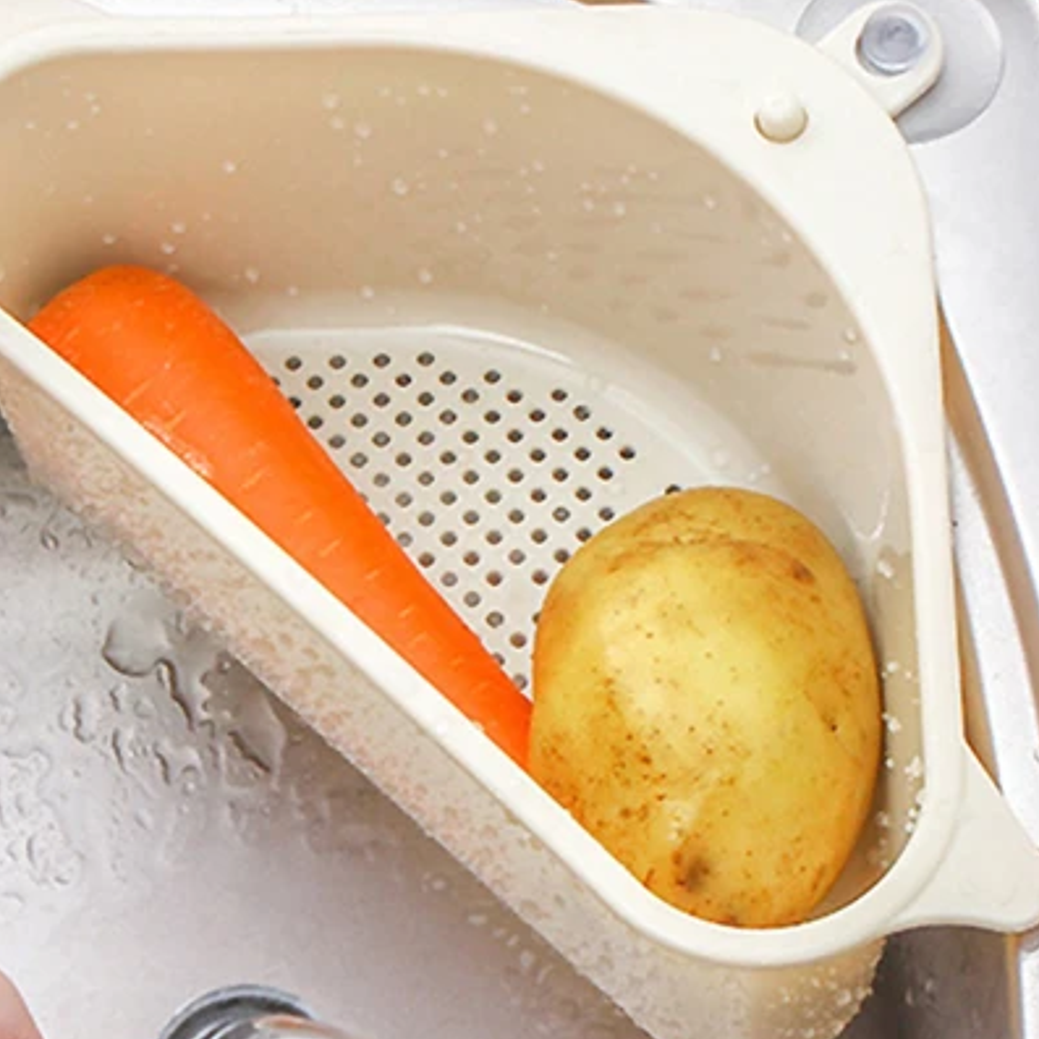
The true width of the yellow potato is 63 mm.
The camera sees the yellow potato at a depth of 584 mm.
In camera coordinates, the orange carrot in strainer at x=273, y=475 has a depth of 649 mm.
